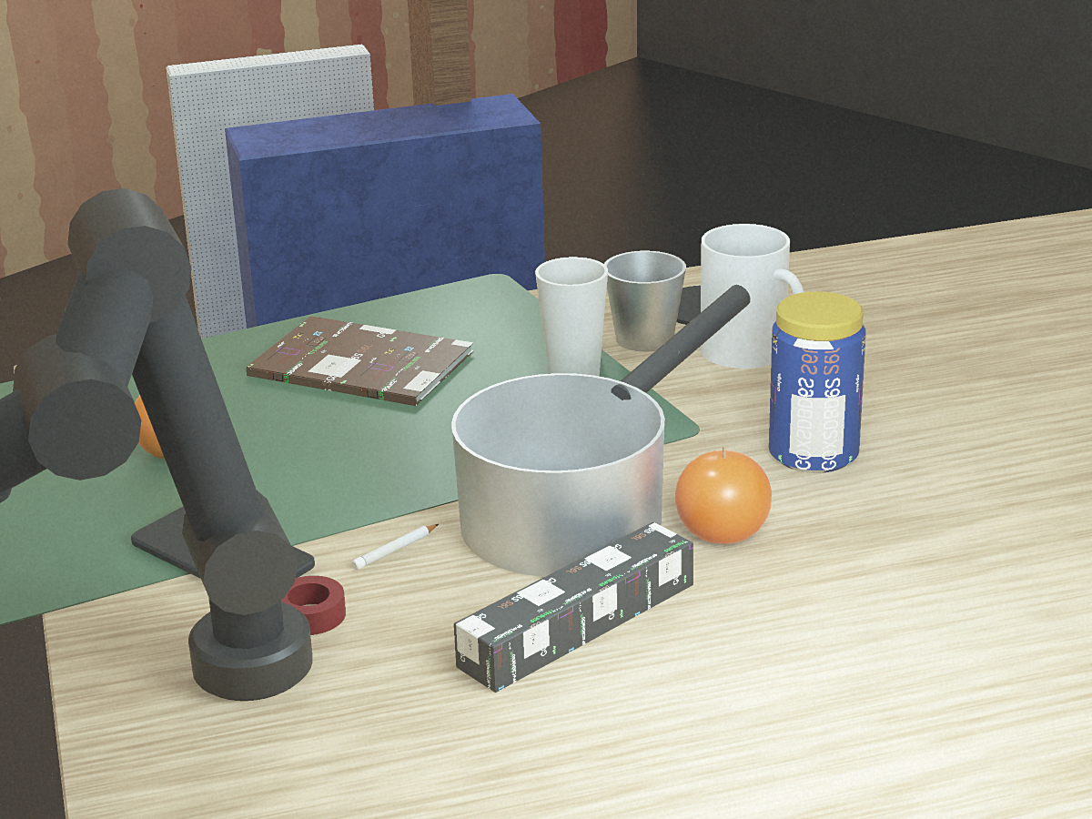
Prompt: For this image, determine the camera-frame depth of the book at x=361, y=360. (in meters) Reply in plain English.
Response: Somewhere near 1.82 metres.

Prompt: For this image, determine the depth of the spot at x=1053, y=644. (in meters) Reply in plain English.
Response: Somewhere near 1.39 metres.

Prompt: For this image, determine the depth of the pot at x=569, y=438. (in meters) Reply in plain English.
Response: Somewhere near 1.61 metres.

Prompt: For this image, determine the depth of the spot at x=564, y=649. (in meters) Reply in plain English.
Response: Somewhere near 1.39 metres.

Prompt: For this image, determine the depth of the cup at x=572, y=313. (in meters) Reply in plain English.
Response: Somewhere near 1.73 metres.

